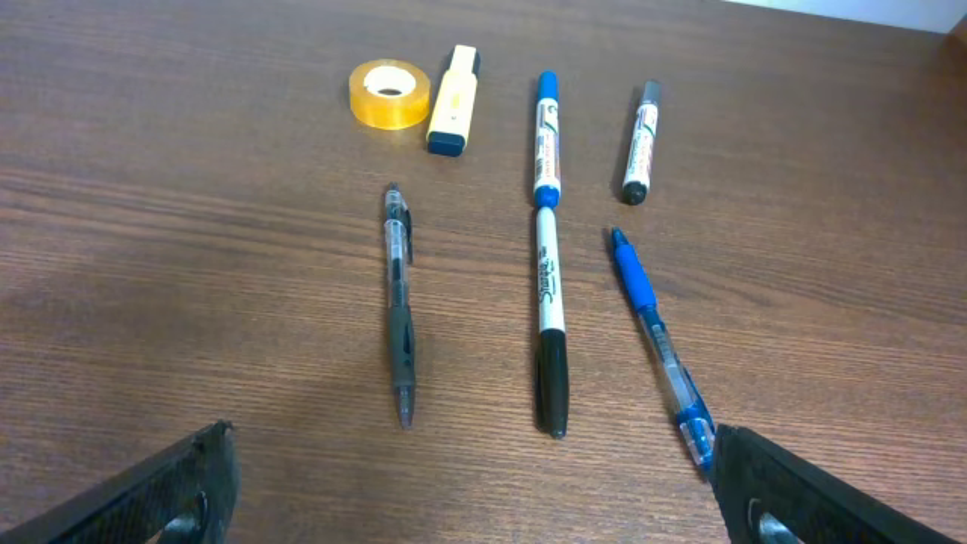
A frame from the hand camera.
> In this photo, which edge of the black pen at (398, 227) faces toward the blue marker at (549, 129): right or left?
Right
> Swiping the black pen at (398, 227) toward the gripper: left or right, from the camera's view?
Right
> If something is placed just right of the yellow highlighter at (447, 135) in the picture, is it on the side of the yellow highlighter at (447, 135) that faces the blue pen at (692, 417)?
Yes
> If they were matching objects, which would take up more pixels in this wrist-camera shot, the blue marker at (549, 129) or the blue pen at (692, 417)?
The blue pen
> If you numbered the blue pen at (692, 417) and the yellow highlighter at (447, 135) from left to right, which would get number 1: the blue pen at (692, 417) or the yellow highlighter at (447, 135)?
The yellow highlighter
